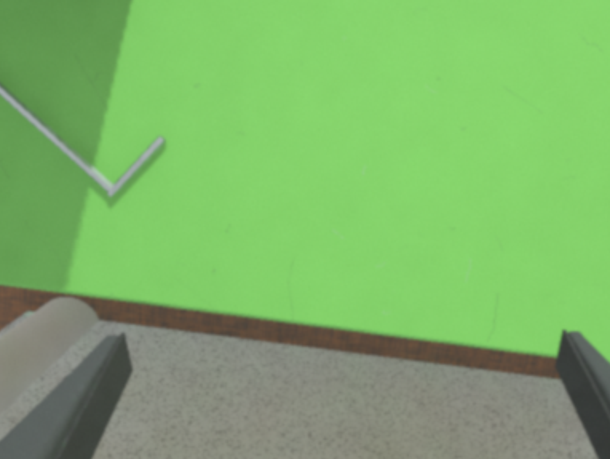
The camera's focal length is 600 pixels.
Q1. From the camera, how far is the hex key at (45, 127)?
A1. 226mm

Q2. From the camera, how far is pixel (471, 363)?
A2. 883mm

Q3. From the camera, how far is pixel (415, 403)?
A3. 765mm

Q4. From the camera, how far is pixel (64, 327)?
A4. 829mm

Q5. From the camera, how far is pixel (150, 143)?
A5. 228mm

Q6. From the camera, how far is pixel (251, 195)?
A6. 229mm

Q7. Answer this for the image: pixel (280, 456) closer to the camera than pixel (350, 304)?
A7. No

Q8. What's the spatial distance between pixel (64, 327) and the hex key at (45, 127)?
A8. 664mm

